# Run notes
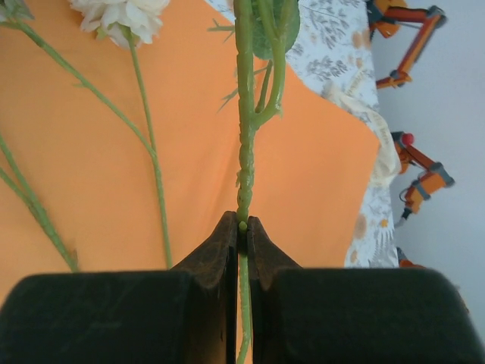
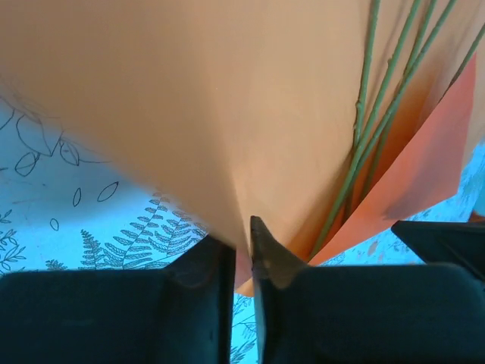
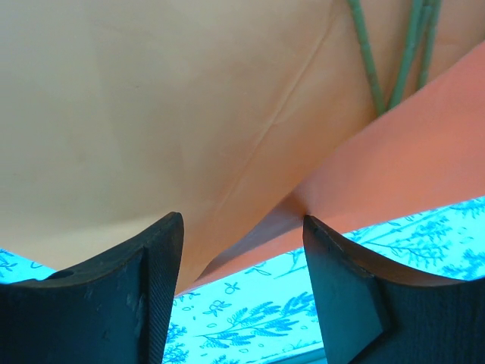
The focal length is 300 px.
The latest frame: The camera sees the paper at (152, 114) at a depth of 5.9 inches.
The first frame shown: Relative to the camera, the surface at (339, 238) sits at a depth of 19.4 inches.
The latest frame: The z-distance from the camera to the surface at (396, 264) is 3.3 inches.
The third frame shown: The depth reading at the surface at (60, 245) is 6.5 inches.
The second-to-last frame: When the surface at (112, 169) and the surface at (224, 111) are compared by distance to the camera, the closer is the surface at (112, 169).
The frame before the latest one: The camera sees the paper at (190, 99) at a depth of 5.9 inches.
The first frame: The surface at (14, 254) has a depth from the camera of 9.1 inches.
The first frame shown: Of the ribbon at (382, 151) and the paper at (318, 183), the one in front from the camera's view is the paper.
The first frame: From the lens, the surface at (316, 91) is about 17.7 inches away.
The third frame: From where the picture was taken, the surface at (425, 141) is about 6.8 inches away.
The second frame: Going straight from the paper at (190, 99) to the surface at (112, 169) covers 2.0 inches.
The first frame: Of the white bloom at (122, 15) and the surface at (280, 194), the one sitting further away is the surface at (280, 194).
